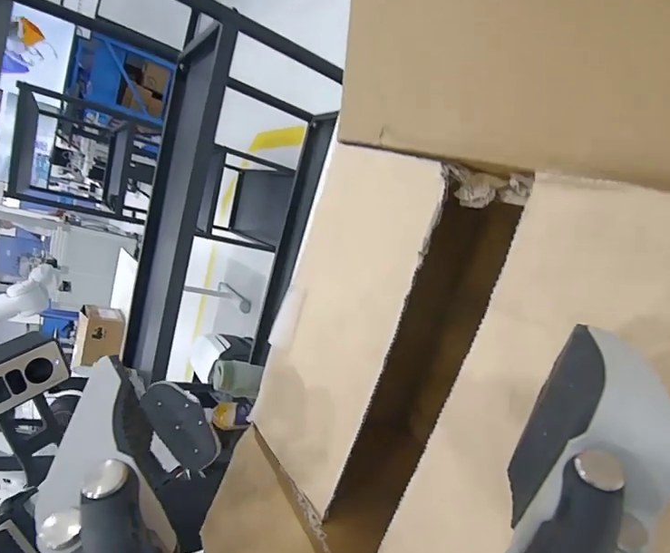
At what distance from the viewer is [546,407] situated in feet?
0.284

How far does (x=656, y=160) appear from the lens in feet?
0.424

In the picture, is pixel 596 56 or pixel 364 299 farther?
pixel 364 299

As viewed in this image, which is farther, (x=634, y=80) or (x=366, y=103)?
(x=366, y=103)

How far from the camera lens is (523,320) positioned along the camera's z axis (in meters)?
0.160

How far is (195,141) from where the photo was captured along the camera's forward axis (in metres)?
0.700

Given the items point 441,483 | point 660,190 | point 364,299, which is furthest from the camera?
point 364,299

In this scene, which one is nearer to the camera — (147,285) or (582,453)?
(582,453)

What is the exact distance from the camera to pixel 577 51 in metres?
0.151

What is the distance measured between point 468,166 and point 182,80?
32.92 inches

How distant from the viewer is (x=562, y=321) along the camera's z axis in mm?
147

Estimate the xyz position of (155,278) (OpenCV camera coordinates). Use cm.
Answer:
(-32.3, 1.1, 80.7)

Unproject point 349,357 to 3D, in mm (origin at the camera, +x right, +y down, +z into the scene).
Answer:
(7, 49, 252)

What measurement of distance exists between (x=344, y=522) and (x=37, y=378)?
0.221 meters

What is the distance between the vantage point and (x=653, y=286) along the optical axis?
126 millimetres

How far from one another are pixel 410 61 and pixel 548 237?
130mm

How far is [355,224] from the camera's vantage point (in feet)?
0.882

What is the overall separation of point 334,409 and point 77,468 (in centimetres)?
18.4

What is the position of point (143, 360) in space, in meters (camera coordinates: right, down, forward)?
(-0.339, 0.154, 0.786)

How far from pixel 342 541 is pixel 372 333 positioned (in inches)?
5.21

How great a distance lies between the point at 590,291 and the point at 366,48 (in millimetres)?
201

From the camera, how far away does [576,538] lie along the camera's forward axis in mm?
61

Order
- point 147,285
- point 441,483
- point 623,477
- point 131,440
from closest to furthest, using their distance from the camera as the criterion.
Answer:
point 623,477
point 131,440
point 441,483
point 147,285
